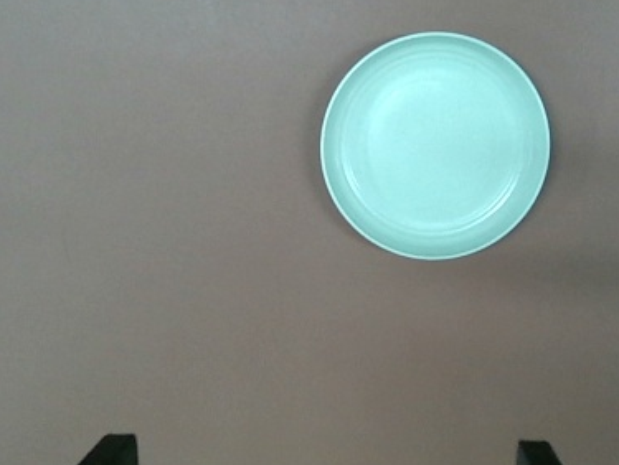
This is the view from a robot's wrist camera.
The depth of the green plate at (434, 145) is 571 mm.
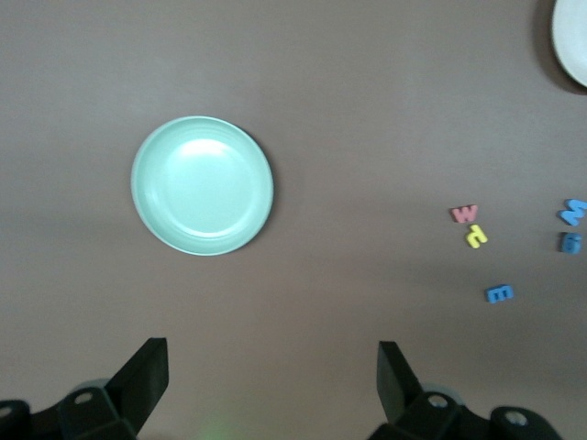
The depth of point (107, 45) is 488 mm.
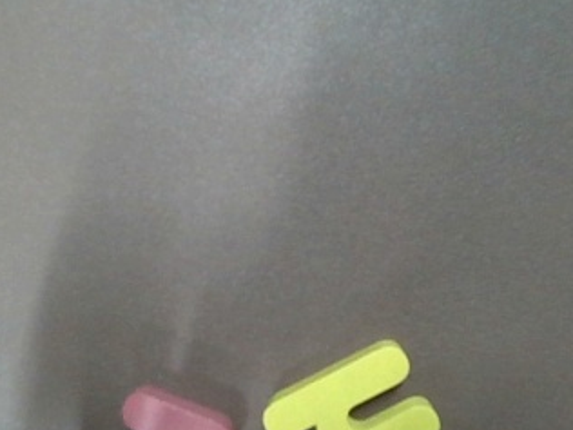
The depth of point (77, 229) is 157 mm.
